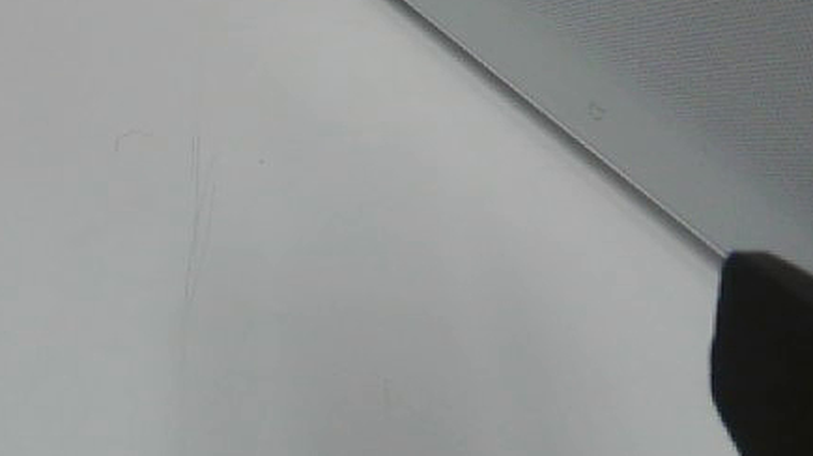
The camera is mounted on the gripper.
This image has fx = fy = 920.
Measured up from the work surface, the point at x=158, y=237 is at 0 inches.
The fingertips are 10 inches off the work surface.
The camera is 14 inches above the work surface.
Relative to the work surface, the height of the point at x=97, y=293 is 0 inches.
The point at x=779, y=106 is 4 inches above the work surface.
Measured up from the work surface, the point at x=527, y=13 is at 2 inches.
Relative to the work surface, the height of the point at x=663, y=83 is 3 inches.
